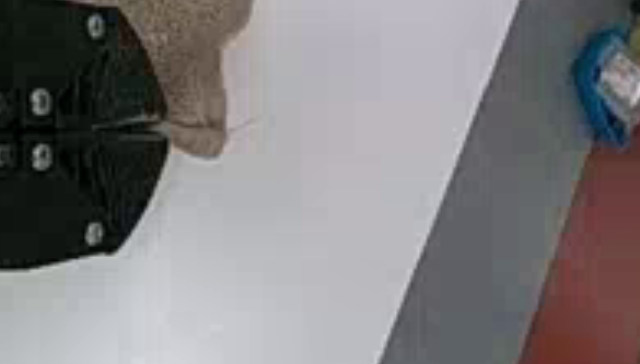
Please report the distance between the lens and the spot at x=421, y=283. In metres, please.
1.65
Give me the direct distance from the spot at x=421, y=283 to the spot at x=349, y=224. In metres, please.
1.32
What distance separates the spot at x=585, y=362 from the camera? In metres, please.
2.25
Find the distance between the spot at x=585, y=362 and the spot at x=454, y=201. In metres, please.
0.94
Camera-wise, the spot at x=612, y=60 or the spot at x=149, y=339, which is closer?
spot at x=149, y=339
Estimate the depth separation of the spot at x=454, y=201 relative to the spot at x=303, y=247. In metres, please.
1.33
